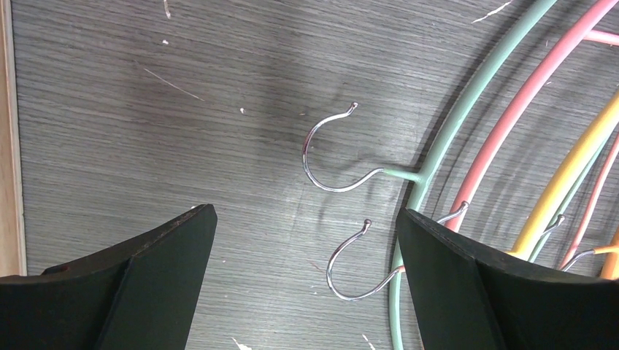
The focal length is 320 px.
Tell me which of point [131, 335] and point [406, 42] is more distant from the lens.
I think point [406, 42].
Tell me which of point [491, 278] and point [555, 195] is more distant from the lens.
I think point [555, 195].
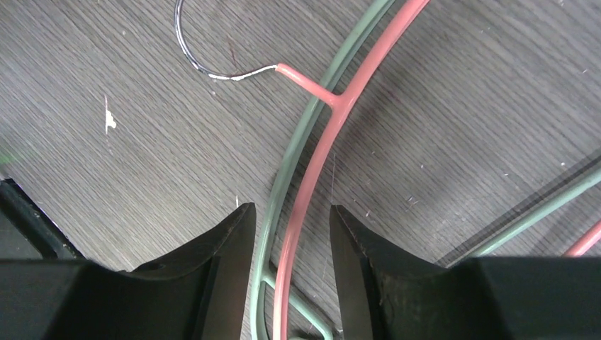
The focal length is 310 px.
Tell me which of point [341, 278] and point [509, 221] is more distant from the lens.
I think point [509, 221].
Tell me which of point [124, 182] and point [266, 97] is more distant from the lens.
I think point [124, 182].
